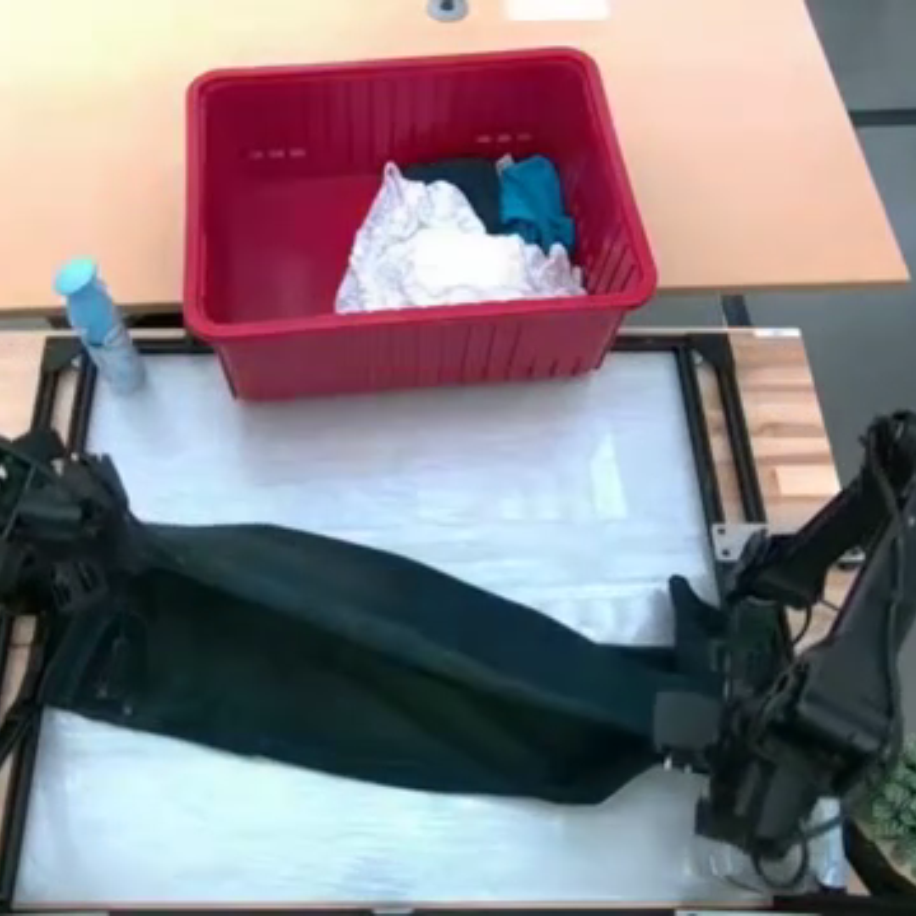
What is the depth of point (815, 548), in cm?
83.5
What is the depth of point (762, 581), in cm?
90.2
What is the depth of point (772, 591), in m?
0.903
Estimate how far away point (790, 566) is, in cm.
87.5
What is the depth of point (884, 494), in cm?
72.7
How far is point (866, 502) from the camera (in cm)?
75.1
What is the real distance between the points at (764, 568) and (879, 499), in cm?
17.2
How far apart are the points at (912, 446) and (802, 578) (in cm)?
24.5
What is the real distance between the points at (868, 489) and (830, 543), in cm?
10.3
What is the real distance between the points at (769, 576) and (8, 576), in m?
0.838
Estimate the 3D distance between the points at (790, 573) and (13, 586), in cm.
85.4
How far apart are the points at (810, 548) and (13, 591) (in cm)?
86.2
